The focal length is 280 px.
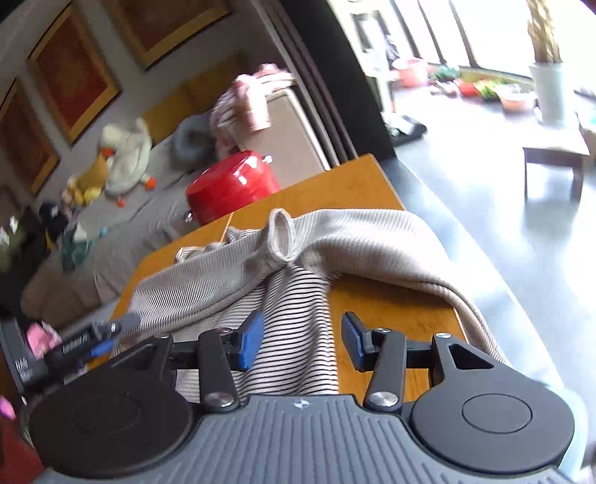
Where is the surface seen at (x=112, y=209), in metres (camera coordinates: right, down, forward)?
(-1.383, -0.317, 1.670)

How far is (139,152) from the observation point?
1.488 meters

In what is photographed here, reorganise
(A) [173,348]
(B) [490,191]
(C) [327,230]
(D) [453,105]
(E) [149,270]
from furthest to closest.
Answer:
(D) [453,105] > (B) [490,191] > (E) [149,270] > (C) [327,230] > (A) [173,348]

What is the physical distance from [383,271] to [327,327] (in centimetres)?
6.2

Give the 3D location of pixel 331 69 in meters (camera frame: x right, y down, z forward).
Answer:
(0.146, -0.884, 1.128)

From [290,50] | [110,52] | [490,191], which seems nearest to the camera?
[290,50]

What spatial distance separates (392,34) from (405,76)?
2.819 feet

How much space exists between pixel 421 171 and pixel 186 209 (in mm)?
1188

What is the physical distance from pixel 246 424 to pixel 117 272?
1.532m

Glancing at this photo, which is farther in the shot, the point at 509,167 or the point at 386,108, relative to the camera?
the point at 386,108

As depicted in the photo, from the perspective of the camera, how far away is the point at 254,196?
2.334 feet

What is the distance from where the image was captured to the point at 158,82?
1.398 meters

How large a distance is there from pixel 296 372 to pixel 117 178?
189.4 cm

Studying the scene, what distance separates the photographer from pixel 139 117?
4.944 ft

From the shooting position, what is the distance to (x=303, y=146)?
922 millimetres

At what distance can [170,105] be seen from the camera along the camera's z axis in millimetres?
1463

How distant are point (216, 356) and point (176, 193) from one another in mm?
1365

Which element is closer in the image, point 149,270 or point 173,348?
point 173,348

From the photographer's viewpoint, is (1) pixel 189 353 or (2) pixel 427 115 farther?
(2) pixel 427 115

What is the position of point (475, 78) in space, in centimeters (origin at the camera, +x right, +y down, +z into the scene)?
(168.2, -168.0, 188.2)

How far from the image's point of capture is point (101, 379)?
2.09 inches

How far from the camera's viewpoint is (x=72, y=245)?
5.316 ft

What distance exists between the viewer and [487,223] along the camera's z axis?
3.035 ft
